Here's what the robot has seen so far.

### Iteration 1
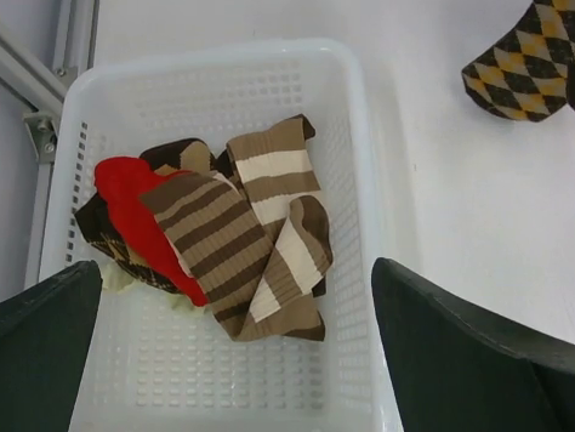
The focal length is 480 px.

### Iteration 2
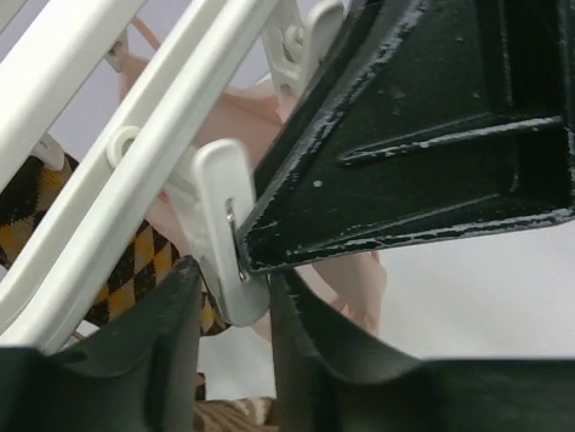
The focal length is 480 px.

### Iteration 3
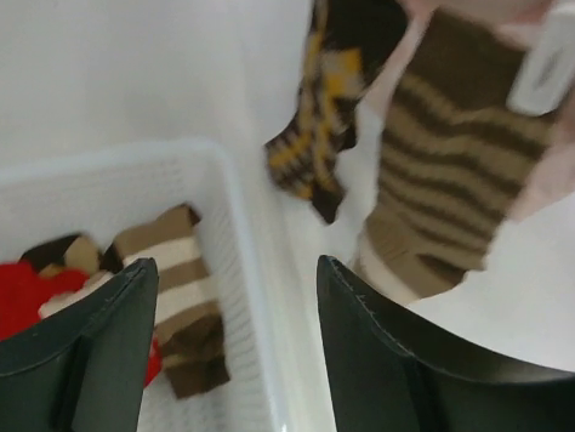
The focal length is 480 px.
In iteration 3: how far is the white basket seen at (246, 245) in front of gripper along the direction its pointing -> 5.7 inches forward.
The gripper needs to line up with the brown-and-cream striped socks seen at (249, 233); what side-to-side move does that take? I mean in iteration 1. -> About 0.5 inches to the right, I think.
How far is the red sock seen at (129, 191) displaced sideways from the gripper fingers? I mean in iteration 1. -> Probably 3.9 inches to the left.
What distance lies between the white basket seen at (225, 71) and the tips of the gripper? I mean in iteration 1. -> Close to 12.0 inches.
